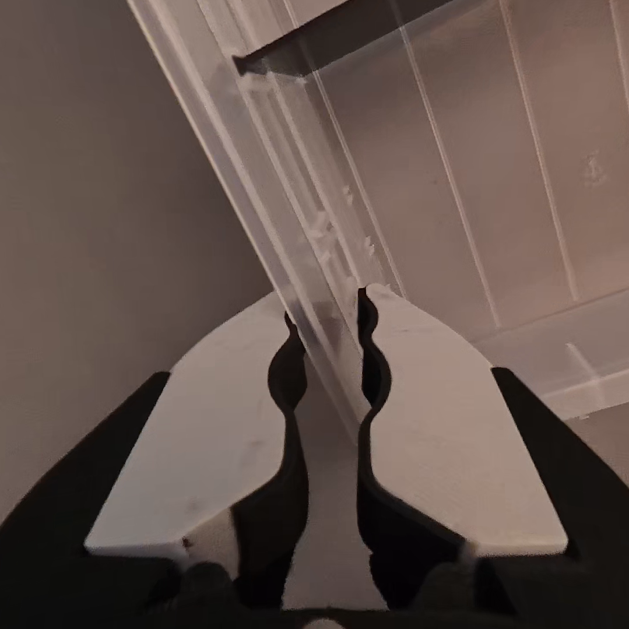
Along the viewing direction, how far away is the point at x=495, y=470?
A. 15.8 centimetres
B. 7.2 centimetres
B.
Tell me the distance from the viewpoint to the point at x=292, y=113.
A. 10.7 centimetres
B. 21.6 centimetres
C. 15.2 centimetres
C.
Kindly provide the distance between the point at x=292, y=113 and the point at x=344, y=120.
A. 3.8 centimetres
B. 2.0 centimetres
A.
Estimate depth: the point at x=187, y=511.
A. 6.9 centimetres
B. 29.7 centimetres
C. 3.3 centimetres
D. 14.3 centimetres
A.
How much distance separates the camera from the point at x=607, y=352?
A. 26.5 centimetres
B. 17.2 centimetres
B.
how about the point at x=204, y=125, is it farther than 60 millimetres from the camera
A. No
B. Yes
B.
